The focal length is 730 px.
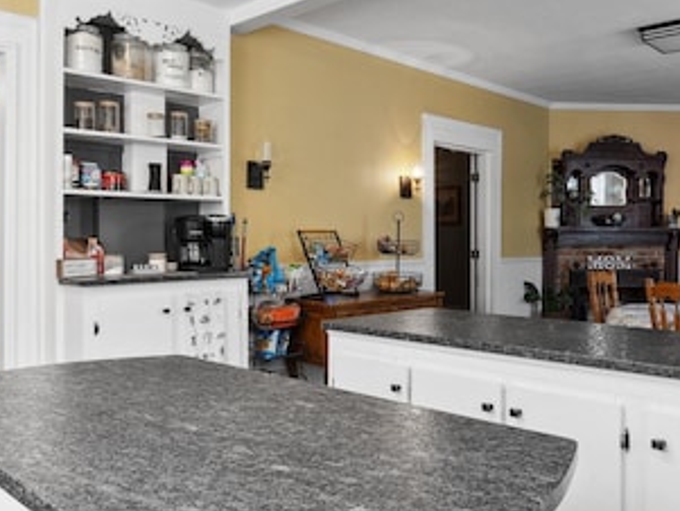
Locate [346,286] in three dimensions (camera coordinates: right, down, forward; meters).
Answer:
(0.05, 0.21, 5.02)

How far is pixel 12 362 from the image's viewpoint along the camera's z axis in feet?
12.4

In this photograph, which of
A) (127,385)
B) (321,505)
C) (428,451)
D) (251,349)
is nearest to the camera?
(321,505)

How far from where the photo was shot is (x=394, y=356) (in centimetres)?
261

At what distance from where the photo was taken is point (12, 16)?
377 cm

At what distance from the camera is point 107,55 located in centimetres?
408

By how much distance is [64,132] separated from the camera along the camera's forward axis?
12.5 ft

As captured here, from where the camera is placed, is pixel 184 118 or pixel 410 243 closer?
pixel 184 118

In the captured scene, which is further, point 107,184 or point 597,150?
point 597,150

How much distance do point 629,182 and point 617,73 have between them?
1.60 meters

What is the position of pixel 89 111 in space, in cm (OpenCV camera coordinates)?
(-132, -76, 394)

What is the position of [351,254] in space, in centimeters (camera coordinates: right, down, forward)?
(9, -1, 540)

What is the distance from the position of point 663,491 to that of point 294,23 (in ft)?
13.1

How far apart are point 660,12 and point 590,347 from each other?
3.31 m

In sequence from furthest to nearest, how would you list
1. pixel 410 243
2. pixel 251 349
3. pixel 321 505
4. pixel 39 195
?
pixel 410 243 > pixel 251 349 > pixel 39 195 > pixel 321 505

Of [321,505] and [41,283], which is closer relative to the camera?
[321,505]

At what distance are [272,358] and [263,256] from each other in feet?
2.14

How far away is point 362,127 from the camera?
5514 millimetres

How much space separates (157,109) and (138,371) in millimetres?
2651

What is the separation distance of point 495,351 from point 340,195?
3229mm

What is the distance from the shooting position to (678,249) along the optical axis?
7.56 meters

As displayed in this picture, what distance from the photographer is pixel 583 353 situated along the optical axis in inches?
80.9

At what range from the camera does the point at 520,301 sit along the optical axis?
7321 mm
